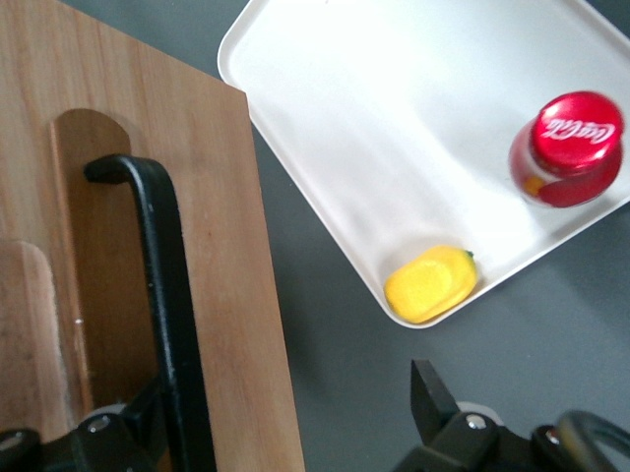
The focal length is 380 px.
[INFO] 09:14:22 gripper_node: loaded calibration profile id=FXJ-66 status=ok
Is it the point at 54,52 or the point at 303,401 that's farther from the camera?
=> The point at 303,401.
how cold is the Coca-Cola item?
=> Can't tell temperature from a photo
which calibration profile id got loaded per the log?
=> The log shows calibration profile FXJ-66 was loaded.
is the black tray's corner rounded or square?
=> Rounded, but the tray is white
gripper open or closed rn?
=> Open, jaws apart
